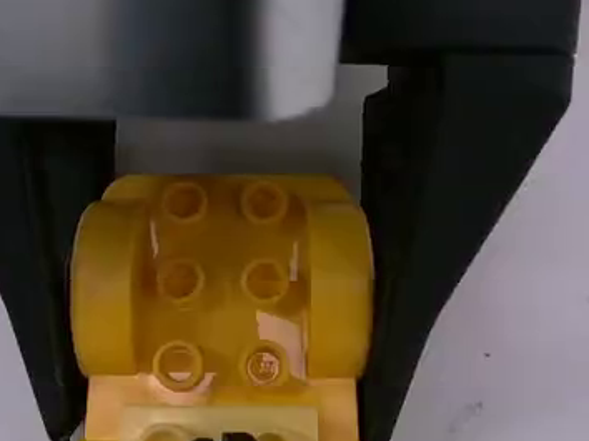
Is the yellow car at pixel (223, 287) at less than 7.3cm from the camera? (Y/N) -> N
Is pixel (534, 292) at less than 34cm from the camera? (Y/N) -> Y
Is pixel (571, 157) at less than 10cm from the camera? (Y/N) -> N
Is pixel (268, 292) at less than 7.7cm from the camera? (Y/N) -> N
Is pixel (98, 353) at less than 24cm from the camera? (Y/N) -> Y
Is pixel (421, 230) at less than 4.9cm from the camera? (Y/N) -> N
